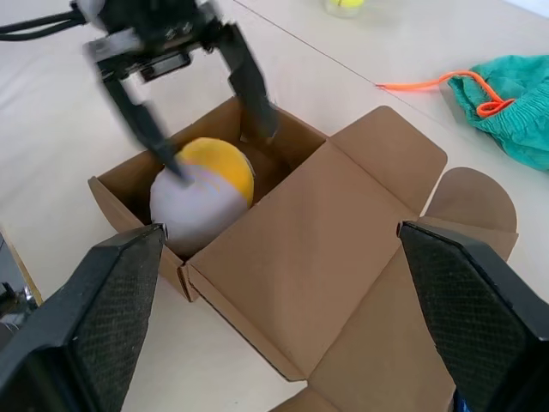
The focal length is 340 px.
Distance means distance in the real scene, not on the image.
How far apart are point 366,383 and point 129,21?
0.207m

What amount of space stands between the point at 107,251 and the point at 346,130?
20.7cm

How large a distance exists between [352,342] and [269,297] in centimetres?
4.8

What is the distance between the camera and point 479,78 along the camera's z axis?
37.7 cm

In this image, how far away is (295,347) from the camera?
16.3 centimetres

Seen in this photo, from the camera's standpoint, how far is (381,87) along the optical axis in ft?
1.305

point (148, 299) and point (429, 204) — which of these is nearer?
point (148, 299)

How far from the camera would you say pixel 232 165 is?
223 mm

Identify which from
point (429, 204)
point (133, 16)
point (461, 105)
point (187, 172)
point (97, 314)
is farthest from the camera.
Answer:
point (461, 105)

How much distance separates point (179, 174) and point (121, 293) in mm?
134

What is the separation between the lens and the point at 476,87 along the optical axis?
378 millimetres

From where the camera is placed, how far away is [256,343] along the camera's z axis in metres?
0.162

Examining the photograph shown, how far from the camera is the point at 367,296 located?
0.187 m

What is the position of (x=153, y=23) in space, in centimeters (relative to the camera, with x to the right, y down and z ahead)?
(-5.7, -8.9, 16.4)

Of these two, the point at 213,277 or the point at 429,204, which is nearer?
the point at 213,277

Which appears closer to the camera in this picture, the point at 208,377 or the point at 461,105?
the point at 208,377

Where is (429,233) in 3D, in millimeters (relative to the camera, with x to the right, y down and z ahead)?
(40, 7, 86)

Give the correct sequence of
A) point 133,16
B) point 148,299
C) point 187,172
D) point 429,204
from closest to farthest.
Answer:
point 148,299 < point 133,16 < point 187,172 < point 429,204

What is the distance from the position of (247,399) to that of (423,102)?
1.165ft

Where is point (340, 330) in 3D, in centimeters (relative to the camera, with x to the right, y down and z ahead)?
(3.6, 6.4, 17.3)

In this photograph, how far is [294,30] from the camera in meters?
0.460

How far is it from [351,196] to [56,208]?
0.733 ft

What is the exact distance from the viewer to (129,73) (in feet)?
0.605
